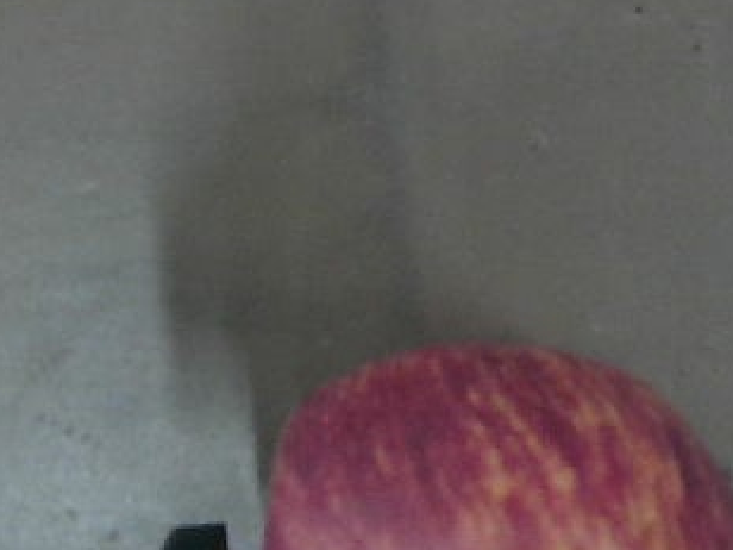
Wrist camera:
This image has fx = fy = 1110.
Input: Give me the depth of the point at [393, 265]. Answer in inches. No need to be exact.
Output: 6 in
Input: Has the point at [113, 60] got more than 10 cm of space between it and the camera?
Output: Yep
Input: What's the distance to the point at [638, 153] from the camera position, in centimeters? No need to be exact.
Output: 15 cm
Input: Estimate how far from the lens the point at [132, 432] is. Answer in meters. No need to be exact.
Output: 0.17 m
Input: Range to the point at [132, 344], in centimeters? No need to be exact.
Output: 16 cm
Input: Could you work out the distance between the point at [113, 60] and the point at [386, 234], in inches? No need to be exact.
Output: 2 in
